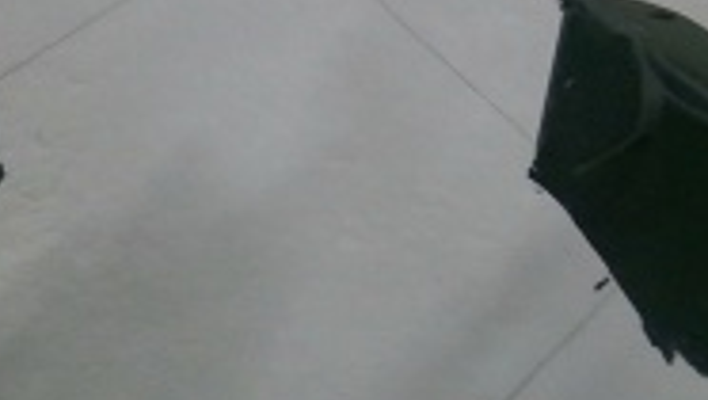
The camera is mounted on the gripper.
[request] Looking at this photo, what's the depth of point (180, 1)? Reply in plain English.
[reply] From the lens, point (180, 1) is about 0.148 meters away.
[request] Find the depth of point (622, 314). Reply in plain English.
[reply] Looking through the camera, point (622, 314) is about 0.140 meters away.
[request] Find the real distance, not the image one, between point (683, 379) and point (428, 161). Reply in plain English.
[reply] The straight-line distance between point (683, 379) and point (428, 161) is 0.050 meters.
